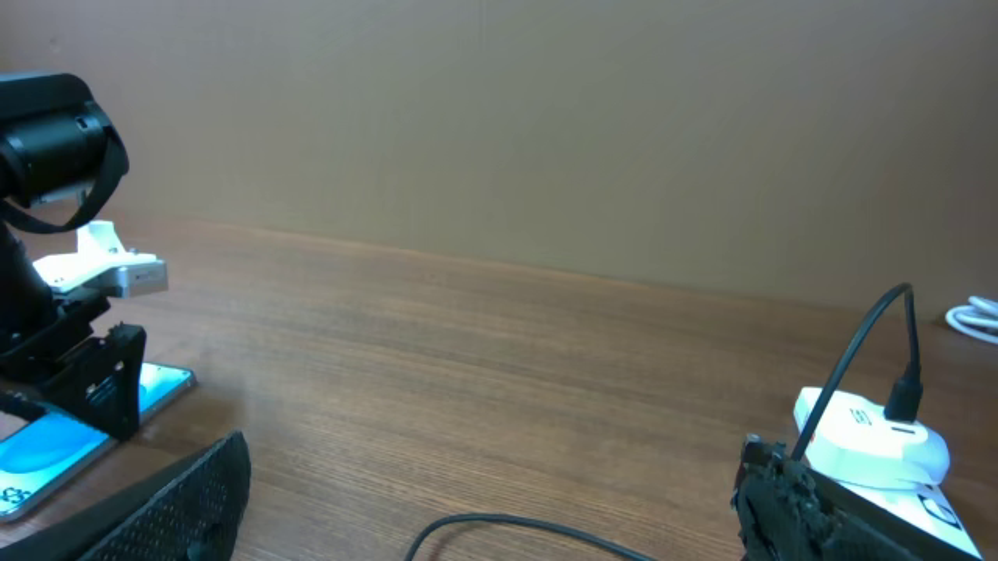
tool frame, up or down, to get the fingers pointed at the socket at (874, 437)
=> down
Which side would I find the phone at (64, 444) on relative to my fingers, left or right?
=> left
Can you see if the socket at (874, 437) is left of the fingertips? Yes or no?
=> no
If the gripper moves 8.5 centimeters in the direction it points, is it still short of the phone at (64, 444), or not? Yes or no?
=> yes
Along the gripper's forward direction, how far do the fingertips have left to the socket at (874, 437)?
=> about 15.7 centimeters
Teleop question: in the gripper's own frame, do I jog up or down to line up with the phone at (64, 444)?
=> down
